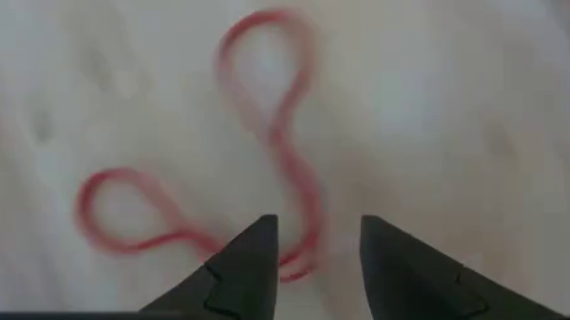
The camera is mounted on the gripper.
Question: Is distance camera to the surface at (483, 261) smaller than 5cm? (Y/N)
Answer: N.

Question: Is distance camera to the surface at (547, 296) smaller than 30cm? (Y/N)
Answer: Y.

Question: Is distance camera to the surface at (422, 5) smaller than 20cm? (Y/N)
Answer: Y.

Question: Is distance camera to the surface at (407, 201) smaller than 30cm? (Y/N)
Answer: Y.

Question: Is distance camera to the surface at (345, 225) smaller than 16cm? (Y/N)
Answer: Y.

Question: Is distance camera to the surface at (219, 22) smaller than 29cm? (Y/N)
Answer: Y.

